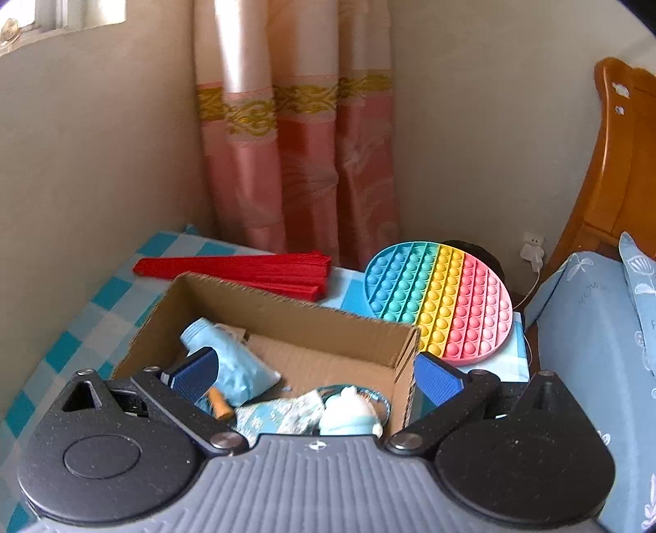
- is the point at x=446, y=99 further away than 40 cm from cam
- Yes
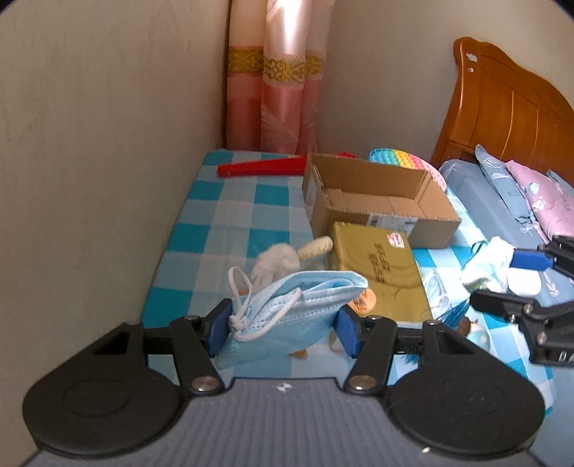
- is the point at x=78, y=289 further away than 6 cm from cam
- Yes
